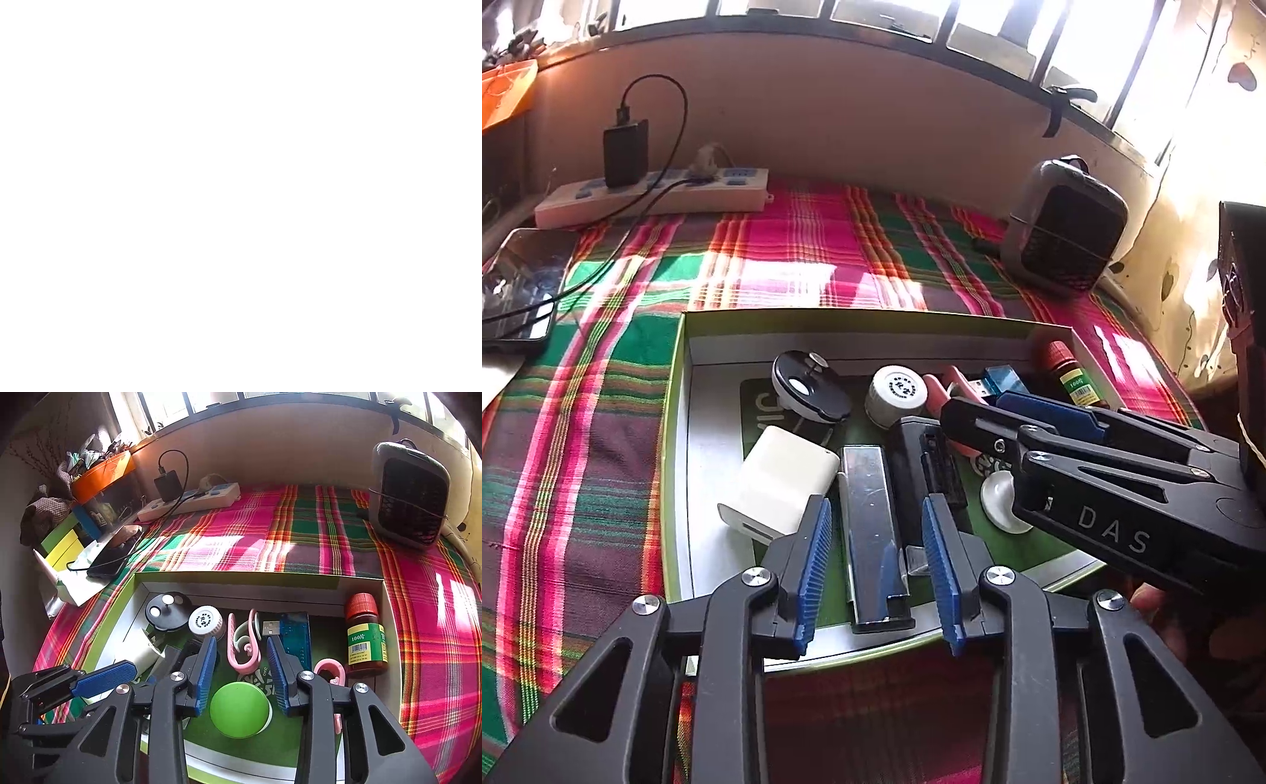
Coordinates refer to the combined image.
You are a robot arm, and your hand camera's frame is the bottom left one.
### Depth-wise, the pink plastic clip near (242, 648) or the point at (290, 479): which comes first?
That's the pink plastic clip near (242, 648).

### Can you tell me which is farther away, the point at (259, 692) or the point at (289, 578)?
The point at (289, 578) is farther.

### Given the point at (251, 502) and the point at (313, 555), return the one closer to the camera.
The point at (313, 555), I think.

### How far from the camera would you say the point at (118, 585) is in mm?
I'd estimate 245 millimetres.

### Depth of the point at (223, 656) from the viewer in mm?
The camera is 141 millimetres from the point at (223, 656).

